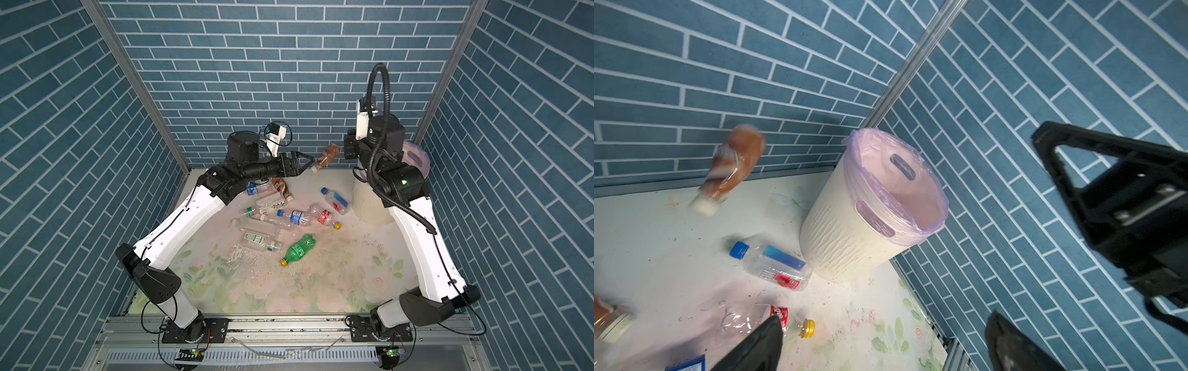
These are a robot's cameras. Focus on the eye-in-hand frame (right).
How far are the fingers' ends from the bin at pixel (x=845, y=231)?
The fingertips are 0.331 meters from the bin at pixel (x=845, y=231).

